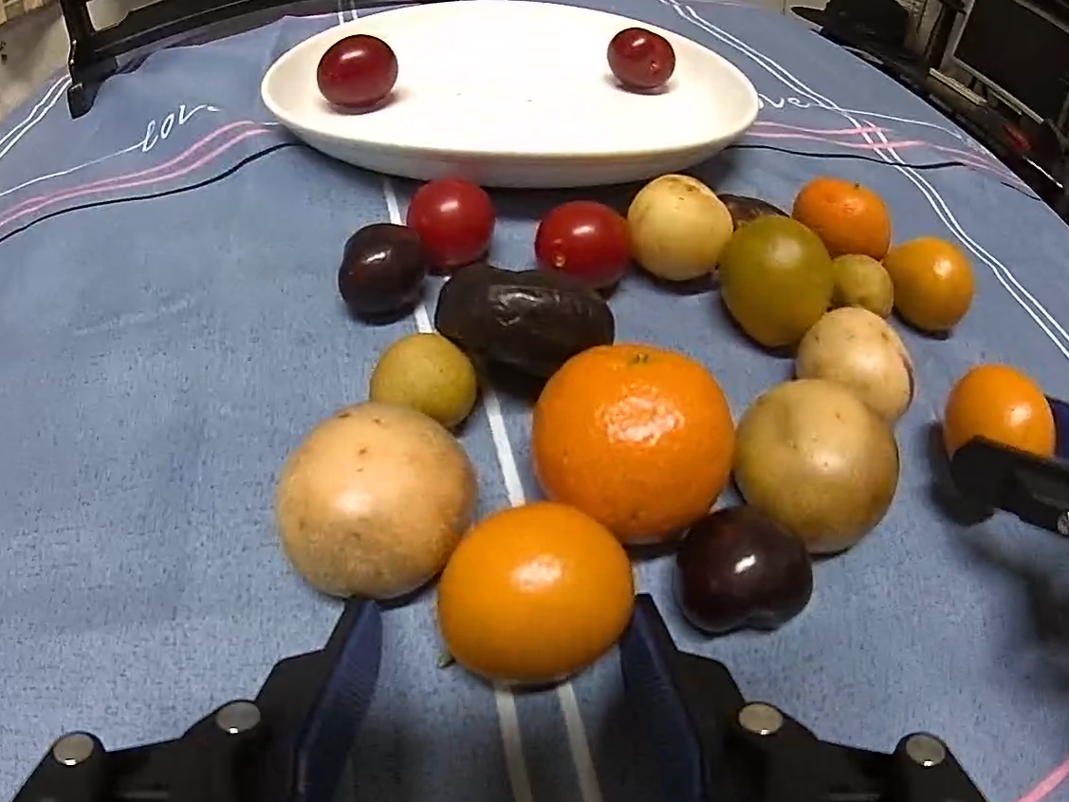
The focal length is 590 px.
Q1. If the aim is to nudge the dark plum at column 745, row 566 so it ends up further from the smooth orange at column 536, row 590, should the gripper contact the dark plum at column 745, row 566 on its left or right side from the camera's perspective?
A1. left

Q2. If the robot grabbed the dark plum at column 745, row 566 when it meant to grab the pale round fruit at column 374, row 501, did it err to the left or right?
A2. right

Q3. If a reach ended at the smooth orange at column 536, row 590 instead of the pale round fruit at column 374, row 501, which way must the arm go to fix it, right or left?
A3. left

